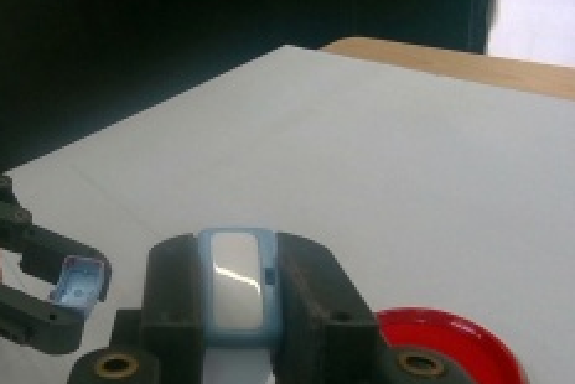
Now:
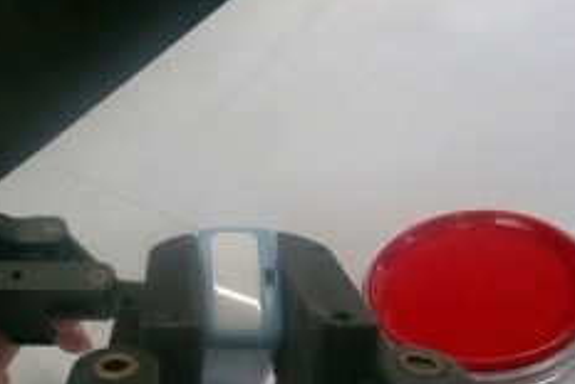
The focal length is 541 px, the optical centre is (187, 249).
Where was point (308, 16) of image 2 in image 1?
[342, 86]
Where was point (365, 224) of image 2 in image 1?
hidden
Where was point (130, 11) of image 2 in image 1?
[181, 30]
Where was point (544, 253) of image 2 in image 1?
[486, 364]
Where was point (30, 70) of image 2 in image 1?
[73, 62]
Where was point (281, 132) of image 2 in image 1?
[288, 190]
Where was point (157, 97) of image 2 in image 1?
[184, 126]
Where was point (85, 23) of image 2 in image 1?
[136, 31]
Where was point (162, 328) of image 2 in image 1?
on the gripper
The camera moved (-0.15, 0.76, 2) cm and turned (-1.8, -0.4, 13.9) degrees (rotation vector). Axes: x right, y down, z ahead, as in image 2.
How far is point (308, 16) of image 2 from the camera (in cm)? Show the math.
Same point in image 1: (342, 86)
Lens distortion: small
With the camera's turn undone = (342, 86) rotated by (1.8, 0.4, -13.9) degrees = (301, 34)
Shift in y = 34 - 16 = 18 px
Pixels from centre = 34 - 249 = -215 px
Depth = (focal length * move down - pixels from centre * move ahead) / shift = (541 * 0.76 - (-215) * 2) / 18 = (411.16 - (-430)) / 18 = 841.16 / 18 = 46.7 cm
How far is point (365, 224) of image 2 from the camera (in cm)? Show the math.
Same point in image 1: hidden, so can't triangulate
Depth by eye: about 26.4 cm
